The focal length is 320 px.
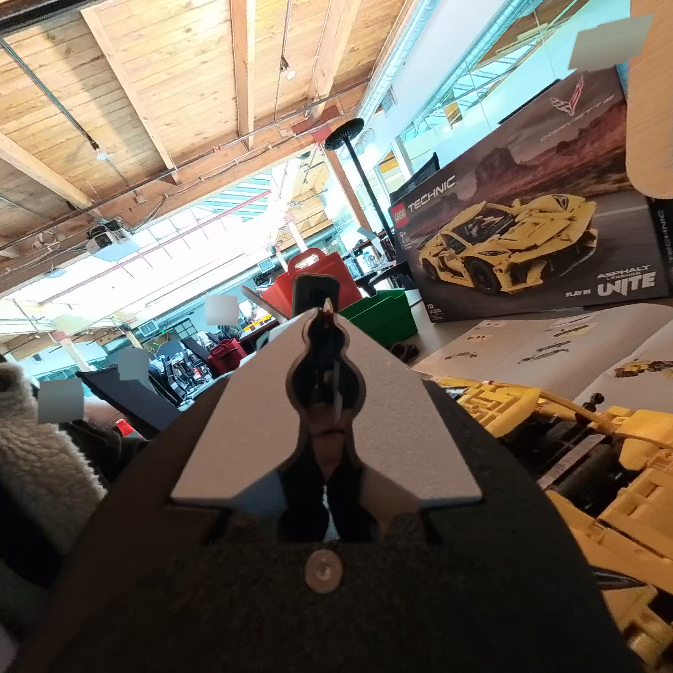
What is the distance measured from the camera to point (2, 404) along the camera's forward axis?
227 millimetres

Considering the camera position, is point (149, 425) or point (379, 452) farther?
point (149, 425)

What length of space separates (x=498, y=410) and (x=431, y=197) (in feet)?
1.490

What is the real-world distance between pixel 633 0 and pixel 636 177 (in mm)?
154

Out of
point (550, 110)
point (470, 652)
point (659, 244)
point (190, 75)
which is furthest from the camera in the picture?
point (190, 75)

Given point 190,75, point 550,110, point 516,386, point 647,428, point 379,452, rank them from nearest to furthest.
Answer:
1. point 379,452
2. point 647,428
3. point 516,386
4. point 550,110
5. point 190,75

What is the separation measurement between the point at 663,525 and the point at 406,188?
150.4 centimetres

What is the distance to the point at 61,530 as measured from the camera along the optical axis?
0.223 m

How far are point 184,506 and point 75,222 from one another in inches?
230.59

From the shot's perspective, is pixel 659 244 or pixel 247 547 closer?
pixel 247 547

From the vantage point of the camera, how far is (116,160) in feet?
13.455

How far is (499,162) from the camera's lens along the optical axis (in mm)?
449

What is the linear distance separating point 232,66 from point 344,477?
487.4 cm

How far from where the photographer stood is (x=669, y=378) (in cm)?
24.4

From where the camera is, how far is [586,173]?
1.233ft

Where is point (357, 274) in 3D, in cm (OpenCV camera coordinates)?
(31.3, -89.9, 480.1)

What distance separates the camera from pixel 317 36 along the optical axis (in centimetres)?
412.2

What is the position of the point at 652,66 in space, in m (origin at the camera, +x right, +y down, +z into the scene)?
(0.280, -0.237, 0.301)

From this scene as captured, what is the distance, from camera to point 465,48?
3969 millimetres

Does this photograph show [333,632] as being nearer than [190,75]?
Yes

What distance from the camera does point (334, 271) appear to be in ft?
4.181

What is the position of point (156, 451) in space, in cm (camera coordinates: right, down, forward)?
(-4.2, 2.7, 7.1)

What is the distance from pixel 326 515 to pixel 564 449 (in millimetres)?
177
